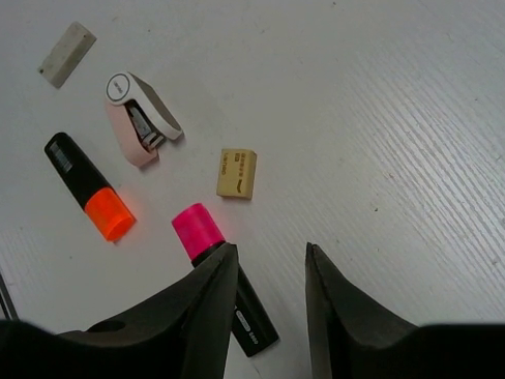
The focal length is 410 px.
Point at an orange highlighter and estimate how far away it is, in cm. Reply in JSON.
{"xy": [99, 202], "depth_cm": 29.7}
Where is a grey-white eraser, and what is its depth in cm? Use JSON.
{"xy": [77, 39], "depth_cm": 33.5}
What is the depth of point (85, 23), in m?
0.350
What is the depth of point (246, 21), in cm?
30.0
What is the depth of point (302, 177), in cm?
27.0
